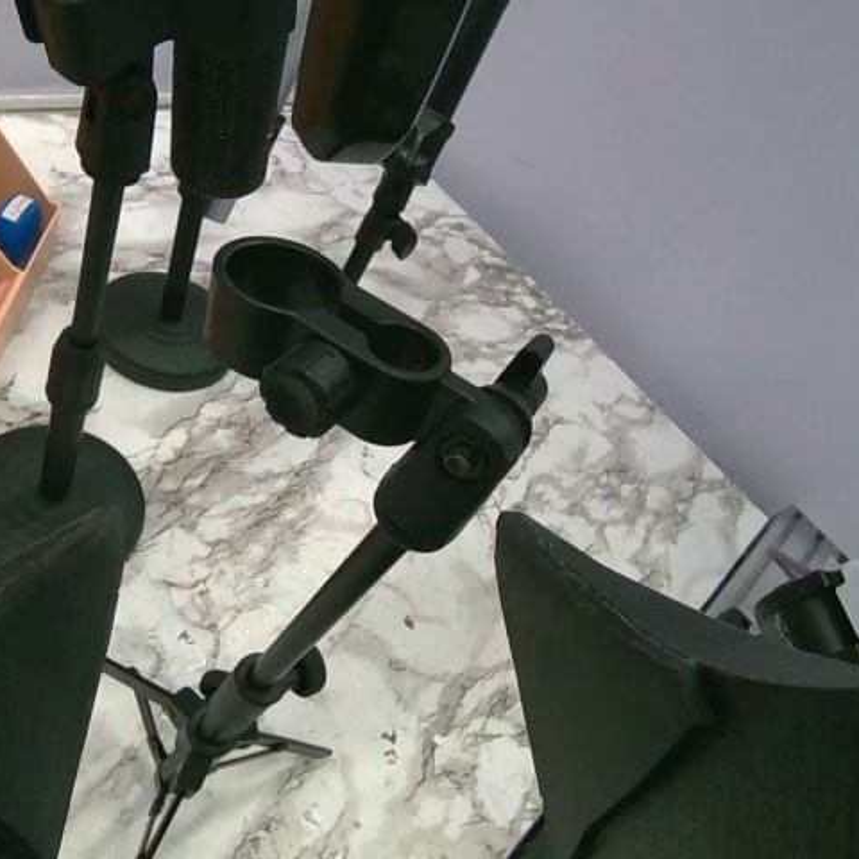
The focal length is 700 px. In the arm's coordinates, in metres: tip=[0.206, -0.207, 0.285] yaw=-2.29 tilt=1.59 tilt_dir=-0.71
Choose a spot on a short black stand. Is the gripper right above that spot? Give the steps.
Short black stand: at (153, 312)
Where the gripper would land: (110, 818)
Gap right in the image ≈ -0.042 m (as if seen from straight overhead; perspective puts the point's pixel right of the landing spot)
Gap up in the image ≈ 0.332 m
Image right, in the arm's axes = (cos(yaw), sin(yaw)) = (cos(-2.29), sin(-2.29)) = (-0.659, -0.752)
Image up, in the arm's axes = (-sin(yaw), cos(yaw)) = (0.752, -0.659)
Move = gap right × image right + gap up × image up = -0.042 × (-0.659, -0.752) + 0.332 × (0.752, -0.659) = (0.277, -0.187) m
Target = tip + move = (0.206, -0.207) + (0.277, -0.187) = (0.483, -0.394) m
Distance to move = √(0.277² + (-0.187)²) = 0.334 m
Lined up (within 0.02 m)? 0.334 ≥ 0.02, so no
